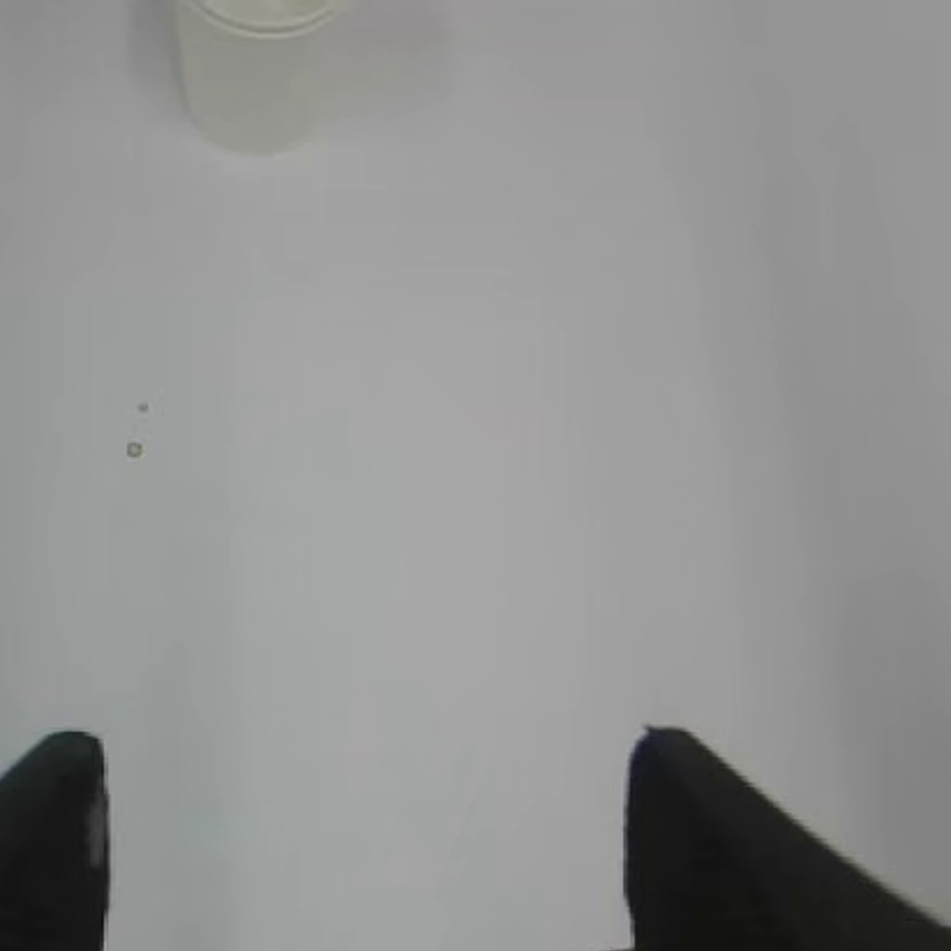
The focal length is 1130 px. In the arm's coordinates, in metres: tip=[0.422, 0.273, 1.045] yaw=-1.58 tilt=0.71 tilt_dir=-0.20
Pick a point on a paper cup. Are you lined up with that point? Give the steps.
Paper cup: pixel (250, 70)
Where the gripper would land if lowered straight down: (220, 876)
Offset right in the image ~ -0.006 m (measured parallel to the ground, though from here the point appears right of the landing spot)
Offset up in the image ~ 0.281 m
Image right, in the arm's axes = (cos(yaw), sin(yaw)) = (cos(-1.58), sin(-1.58)) = (-0.009, -1.000)
Image up, in the arm's axes = (-sin(yaw), cos(yaw)) = (1.000, -0.009)
Move = offset right * image right + offset up * image up = -0.006 * (-0.009, -1.000) + 0.281 * (1.000, -0.009) = (0.281, 0.003) m
Goal = tip + move = (0.422, 0.273) + (0.281, 0.003) = (0.703, 0.276) m
Length of the move = sqrt(0.281**2 + 0.003**2) = 0.281 m
Lined up (within 0.02 m)? 0.281 >= 0.02, so no
